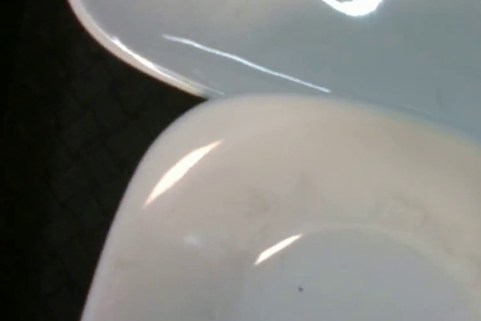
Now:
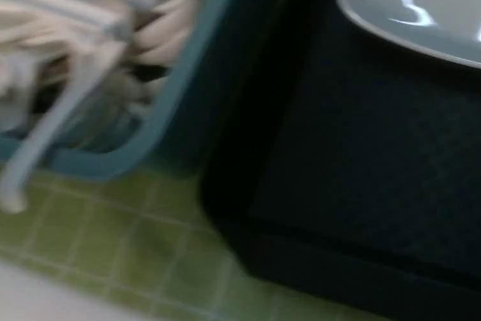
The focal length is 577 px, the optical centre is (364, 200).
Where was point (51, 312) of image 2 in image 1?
out of view
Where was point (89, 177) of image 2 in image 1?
out of view
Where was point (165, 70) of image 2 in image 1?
out of view
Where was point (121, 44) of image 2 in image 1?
out of view
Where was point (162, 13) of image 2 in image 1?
out of view
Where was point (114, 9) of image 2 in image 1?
out of view
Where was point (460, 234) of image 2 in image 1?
out of view
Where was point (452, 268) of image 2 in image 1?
out of view
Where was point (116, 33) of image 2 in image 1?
out of view
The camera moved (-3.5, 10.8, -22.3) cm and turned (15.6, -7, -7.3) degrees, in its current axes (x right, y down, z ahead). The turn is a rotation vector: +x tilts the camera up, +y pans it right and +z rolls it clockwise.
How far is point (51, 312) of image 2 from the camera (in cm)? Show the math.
In image 1: out of view, so can't triangulate
Depth by eye ~ 21.3 cm
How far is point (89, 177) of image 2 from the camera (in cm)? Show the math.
In image 1: out of view, so can't triangulate
Depth by eye ~ 30.5 cm
